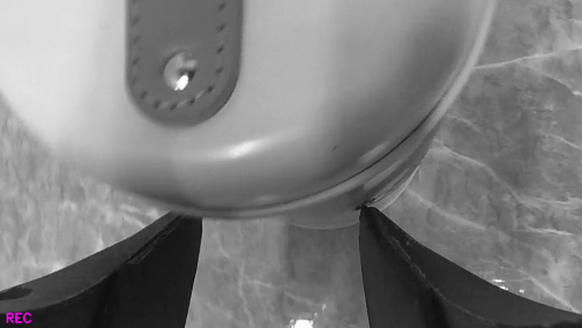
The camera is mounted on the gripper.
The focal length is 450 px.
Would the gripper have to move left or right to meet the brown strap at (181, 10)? left
